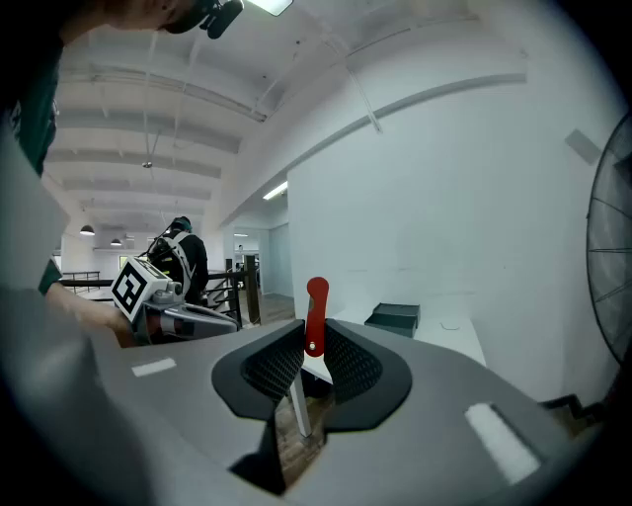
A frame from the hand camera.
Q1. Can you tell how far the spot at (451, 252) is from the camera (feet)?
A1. 2.0 feet

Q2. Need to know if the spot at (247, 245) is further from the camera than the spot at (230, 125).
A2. yes

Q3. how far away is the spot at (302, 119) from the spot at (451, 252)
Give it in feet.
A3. 5.8 feet

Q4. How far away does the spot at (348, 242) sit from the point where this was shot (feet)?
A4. 3.3 feet

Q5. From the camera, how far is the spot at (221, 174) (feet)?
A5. 11.3 feet

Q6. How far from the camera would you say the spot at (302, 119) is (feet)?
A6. 4.2 feet

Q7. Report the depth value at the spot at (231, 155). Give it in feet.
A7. 9.3 feet

